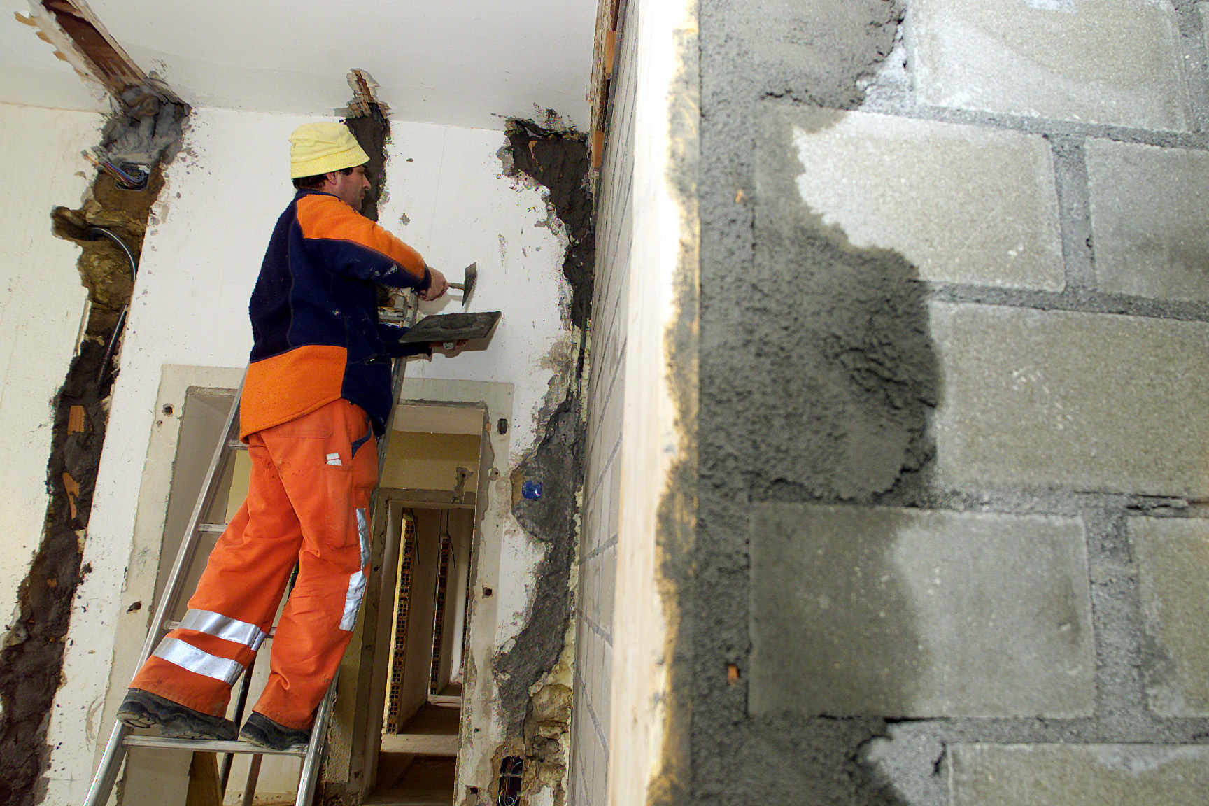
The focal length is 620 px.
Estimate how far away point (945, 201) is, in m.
0.736
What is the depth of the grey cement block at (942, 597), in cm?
64.6
